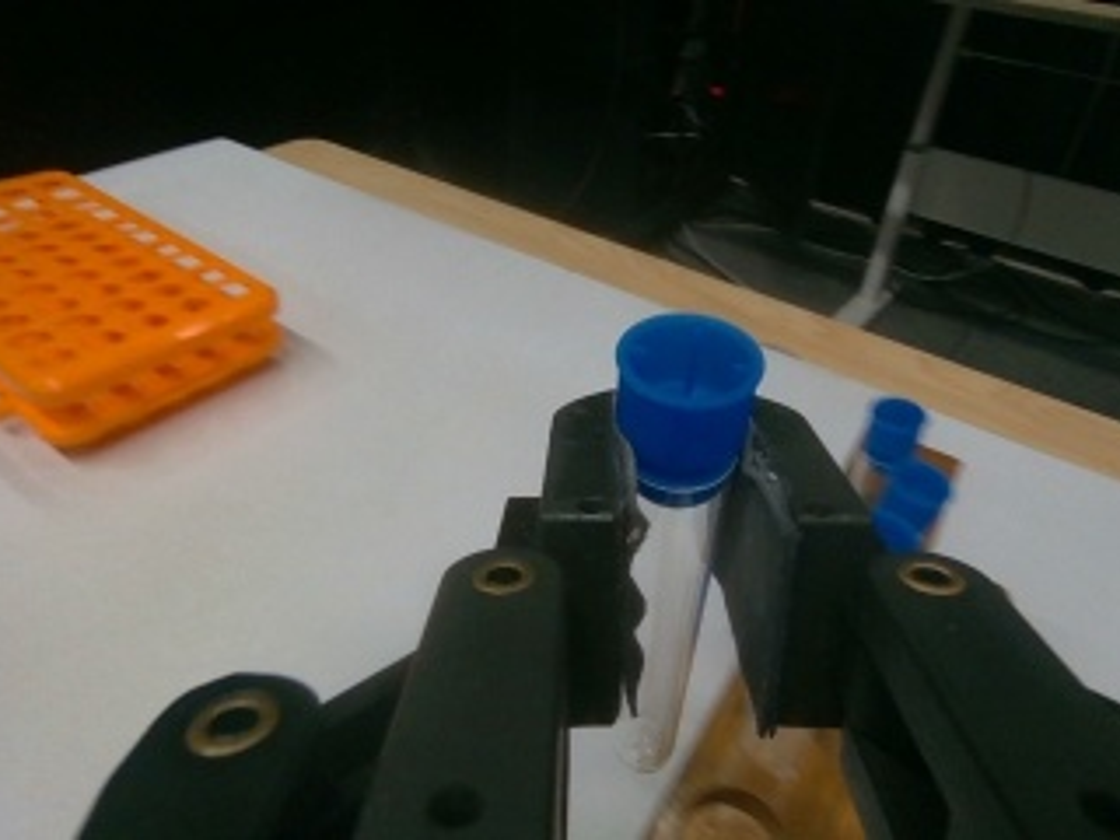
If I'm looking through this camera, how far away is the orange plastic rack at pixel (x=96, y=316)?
37.3 cm.

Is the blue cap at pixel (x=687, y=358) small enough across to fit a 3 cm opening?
Yes.

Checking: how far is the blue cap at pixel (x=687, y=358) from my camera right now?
8.3 cm.

